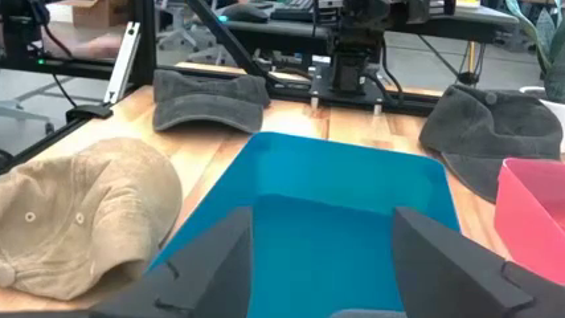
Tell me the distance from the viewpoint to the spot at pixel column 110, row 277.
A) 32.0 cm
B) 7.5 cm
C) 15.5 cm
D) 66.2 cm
A)
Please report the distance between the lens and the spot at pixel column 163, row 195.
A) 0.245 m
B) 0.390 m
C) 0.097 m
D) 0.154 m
B)
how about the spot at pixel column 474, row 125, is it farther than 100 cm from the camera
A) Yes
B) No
B)
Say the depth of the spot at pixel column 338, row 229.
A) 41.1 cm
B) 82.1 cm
A)
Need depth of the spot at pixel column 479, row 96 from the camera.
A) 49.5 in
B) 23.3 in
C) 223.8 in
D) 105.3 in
B)
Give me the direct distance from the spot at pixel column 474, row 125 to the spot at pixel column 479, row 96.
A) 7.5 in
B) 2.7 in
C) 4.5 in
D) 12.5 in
B)
